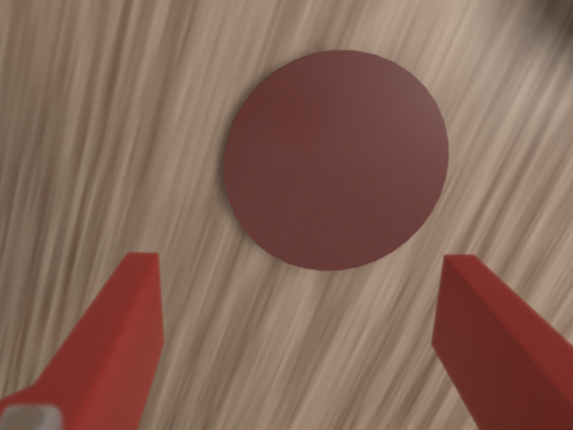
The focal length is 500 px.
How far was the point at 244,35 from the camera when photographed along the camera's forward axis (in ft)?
0.667

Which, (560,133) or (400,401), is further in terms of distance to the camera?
(400,401)

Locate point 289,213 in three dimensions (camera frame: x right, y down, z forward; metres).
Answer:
(0.001, -0.001, 0.229)

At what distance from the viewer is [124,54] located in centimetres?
20.1

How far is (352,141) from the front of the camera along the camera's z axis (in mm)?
220

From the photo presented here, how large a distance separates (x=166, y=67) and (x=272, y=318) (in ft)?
0.423

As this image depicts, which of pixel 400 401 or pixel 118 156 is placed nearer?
pixel 118 156

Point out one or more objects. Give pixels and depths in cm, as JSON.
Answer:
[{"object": "coaster", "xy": [336, 159], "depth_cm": 22.2}]

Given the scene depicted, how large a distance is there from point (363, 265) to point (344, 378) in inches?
2.64

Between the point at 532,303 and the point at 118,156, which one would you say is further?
the point at 532,303

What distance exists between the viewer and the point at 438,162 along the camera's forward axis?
0.749 ft

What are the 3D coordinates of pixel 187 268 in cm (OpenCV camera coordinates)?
(-4.7, 2.5, 23.8)

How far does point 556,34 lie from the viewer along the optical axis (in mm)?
218

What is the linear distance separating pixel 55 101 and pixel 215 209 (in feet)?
0.263

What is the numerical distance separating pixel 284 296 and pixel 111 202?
3.67 inches

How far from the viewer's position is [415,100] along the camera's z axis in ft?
0.712

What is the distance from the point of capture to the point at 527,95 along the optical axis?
226mm

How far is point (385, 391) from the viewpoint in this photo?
0.277 m
